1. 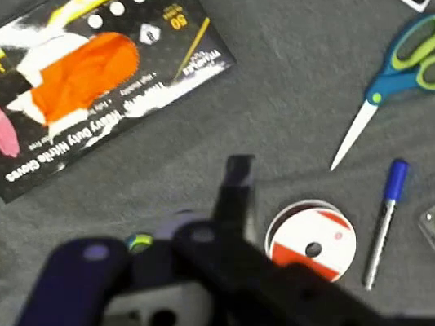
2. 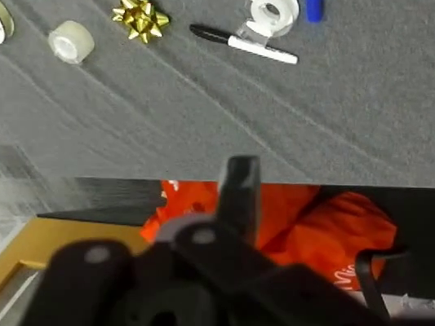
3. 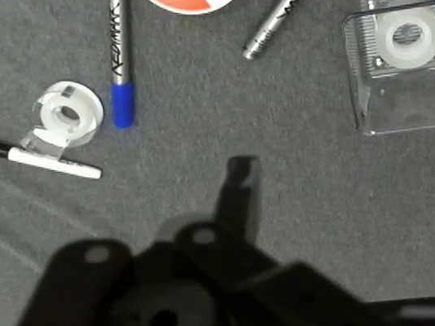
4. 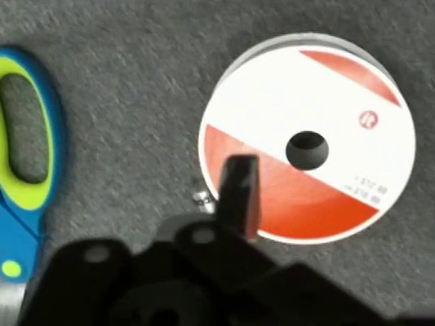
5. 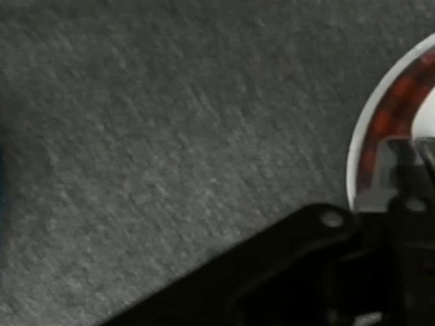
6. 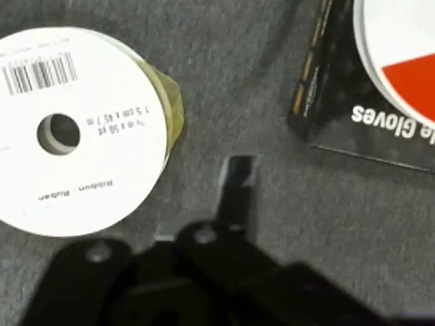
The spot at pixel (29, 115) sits 30.7 cm from the camera.
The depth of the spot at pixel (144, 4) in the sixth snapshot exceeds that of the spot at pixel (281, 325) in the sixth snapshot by 22.2 cm.
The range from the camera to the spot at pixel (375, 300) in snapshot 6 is 33.3 cm.
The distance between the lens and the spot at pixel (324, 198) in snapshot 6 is 32.4 cm.
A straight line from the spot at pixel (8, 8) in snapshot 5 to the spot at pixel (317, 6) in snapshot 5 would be 8.6 cm long.
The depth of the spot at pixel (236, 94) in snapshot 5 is 18.4 cm.
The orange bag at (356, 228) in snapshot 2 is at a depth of 166.4 cm.
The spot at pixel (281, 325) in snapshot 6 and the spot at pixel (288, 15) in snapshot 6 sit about 23.5 cm from each other.
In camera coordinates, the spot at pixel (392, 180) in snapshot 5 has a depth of 14.6 cm.
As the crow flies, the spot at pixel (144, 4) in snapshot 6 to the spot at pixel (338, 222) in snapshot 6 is 15.5 cm.
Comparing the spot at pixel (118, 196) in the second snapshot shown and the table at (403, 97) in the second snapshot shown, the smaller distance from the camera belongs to the table at (403, 97) in the second snapshot shown.
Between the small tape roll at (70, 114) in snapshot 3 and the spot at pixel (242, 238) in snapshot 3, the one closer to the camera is the spot at pixel (242, 238) in snapshot 3.
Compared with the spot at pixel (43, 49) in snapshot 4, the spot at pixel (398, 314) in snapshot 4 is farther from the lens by 4.6 cm.
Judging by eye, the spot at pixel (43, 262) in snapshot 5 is 19.6 cm from the camera.
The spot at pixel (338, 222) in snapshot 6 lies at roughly 32.6 cm from the camera.
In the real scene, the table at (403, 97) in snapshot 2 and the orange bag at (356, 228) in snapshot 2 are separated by 103.5 cm, point to point.
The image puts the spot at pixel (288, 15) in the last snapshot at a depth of 30.0 cm.
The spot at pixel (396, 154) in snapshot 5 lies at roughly 15.3 cm from the camera.
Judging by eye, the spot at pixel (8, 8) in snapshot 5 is 16.4 cm from the camera.
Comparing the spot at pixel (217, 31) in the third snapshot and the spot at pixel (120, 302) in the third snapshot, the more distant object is the spot at pixel (217, 31) in the third snapshot.
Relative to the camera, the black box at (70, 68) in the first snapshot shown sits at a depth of 53.3 cm.
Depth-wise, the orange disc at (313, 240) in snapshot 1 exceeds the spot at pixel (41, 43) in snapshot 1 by 14.1 cm.
